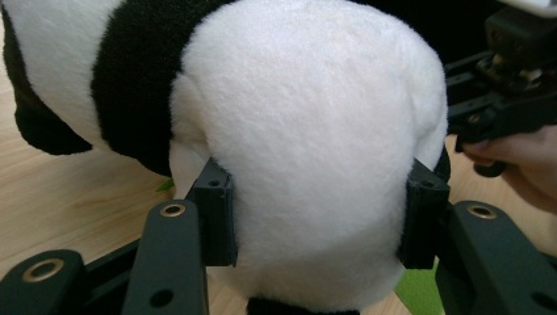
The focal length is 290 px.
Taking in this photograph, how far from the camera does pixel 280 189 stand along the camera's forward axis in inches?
3.00

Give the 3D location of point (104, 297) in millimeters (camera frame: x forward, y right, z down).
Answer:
(63, -39, 32)

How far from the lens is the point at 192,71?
83 mm

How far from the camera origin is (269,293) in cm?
8.8

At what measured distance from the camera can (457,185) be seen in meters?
0.342

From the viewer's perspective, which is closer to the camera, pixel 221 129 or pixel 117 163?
pixel 221 129

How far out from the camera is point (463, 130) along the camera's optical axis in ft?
0.620

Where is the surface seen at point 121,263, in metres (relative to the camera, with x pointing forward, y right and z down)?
(0.069, -0.038, 0.026)

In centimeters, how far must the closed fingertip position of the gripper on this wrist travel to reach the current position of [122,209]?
14.6

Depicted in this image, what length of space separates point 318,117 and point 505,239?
48 millimetres

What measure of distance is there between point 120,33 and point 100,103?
2.8cm

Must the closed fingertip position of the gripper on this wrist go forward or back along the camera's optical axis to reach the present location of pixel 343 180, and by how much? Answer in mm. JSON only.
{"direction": "back", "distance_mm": 38}

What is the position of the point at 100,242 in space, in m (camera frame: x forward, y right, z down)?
(0.177, -0.111, 0.053)

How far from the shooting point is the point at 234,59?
7.9 cm

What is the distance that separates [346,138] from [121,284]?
0.066 metres

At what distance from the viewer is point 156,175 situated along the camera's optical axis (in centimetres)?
21.9

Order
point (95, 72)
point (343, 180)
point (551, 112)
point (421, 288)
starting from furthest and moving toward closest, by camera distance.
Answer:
point (421, 288), point (551, 112), point (95, 72), point (343, 180)

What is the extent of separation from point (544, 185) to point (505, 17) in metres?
0.131

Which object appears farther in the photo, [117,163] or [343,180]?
[117,163]

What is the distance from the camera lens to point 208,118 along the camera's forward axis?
0.082 metres

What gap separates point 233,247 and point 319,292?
29 millimetres

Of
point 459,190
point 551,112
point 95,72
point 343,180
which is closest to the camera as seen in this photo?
point 343,180

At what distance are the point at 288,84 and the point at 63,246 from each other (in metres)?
0.176

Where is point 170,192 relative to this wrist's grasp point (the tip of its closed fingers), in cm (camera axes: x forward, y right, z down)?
(10.1, -9.1, 2.0)

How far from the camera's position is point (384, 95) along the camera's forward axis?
7.9 cm

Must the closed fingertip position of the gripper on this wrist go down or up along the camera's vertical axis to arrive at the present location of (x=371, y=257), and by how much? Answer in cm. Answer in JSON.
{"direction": "down", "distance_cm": 2.2}

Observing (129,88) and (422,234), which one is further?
(129,88)
